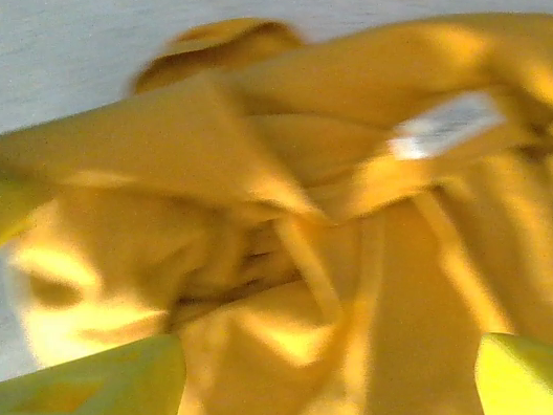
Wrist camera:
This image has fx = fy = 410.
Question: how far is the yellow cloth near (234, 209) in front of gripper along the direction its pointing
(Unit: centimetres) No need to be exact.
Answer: It's 11 cm.

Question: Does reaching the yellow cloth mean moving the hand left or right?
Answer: Left for the yellow cloth.

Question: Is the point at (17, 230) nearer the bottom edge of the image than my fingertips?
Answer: No.

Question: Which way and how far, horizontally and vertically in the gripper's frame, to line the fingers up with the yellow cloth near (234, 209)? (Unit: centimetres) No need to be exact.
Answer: Move 5 cm left and 2 cm down.

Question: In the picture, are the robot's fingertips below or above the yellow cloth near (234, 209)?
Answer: The robot's fingertips appear below the yellow cloth near (234, 209) in the picture.

